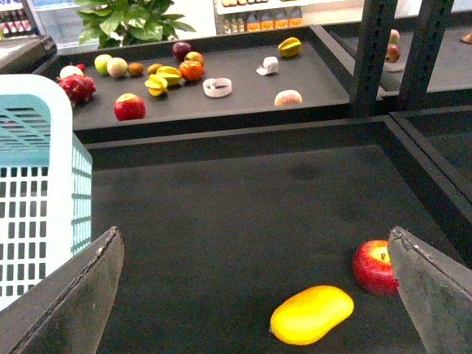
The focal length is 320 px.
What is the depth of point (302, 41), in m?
1.40
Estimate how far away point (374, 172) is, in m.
0.71
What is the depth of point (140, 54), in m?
1.45
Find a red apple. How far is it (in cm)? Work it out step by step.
Location: (376, 267)
Edges: (366, 241), (379, 294)
Apparent size = √((379 - 366)² + (294 - 241)²) = 55 px
Physical size ≈ 7.7 cm
Depth = focal length × physical size / apparent size = 320 × 7.7 / 55 = 44.8 cm
